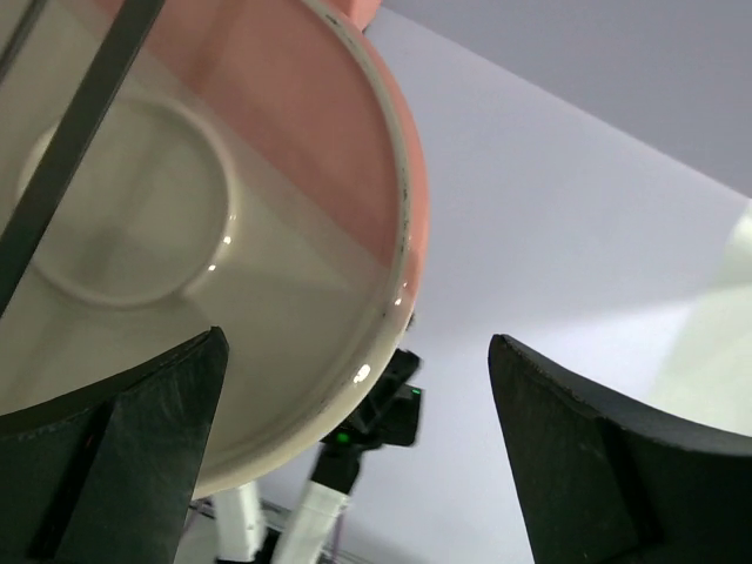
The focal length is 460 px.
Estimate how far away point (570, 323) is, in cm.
93.2
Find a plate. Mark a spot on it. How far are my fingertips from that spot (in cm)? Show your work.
Where the fingertips would meet: at (356, 339), depth ~ 14.9 cm
Plate: at (247, 196), depth ~ 13.9 cm
Ahead = object depth - fingertip depth = 13.9 - 14.9 = -1.0 cm
Right of the fingertips ~ -3.3 cm
Down from the fingertips ~ -4.4 cm
Distance = sqrt(ahead**2 + right**2 + down**2) = sqrt((-1.0)**2 + (-3.3)**2 + (-4.4)**2) = 5.6 cm
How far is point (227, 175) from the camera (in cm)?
14.0
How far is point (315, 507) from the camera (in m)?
0.614
